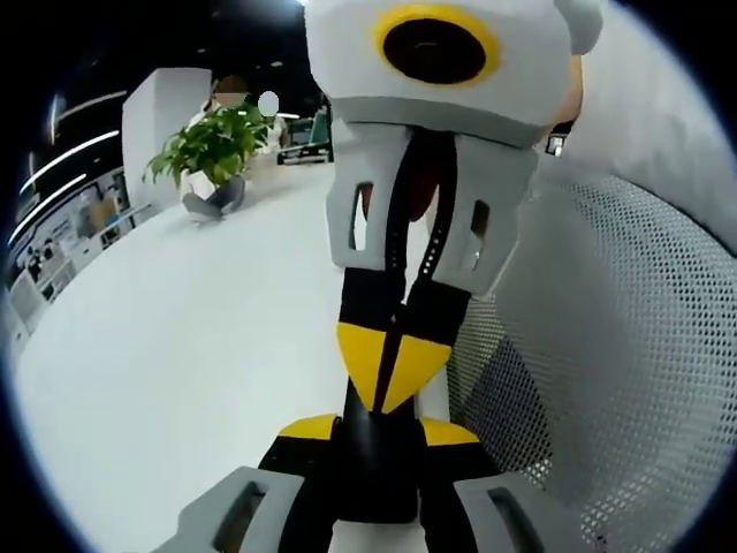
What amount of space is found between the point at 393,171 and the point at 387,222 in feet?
0.062

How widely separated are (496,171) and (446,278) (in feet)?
0.142

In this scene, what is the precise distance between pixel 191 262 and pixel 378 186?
13.77 inches

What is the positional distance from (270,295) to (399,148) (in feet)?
0.626

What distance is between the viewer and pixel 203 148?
1.258ft

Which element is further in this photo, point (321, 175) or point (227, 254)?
point (321, 175)

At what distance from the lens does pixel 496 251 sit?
7.8 cm

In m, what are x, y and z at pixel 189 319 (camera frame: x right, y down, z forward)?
(-0.190, 0.022, 0.185)

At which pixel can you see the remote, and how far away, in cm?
(375,467), 8.4 cm

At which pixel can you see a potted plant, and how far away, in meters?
[213, 154], 0.410 meters

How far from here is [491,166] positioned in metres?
0.070

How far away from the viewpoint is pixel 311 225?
37.0 centimetres

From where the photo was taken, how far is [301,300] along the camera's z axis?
0.213 meters

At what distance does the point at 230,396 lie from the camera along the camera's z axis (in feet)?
0.423

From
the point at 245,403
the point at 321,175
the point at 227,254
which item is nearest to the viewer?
the point at 245,403

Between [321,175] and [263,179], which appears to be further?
[321,175]

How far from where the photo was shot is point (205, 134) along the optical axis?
0.365 metres

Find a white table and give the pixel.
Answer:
(174, 369)

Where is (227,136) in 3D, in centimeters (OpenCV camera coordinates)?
(-35.1, -36.6, 38.0)

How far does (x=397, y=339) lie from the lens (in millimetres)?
93
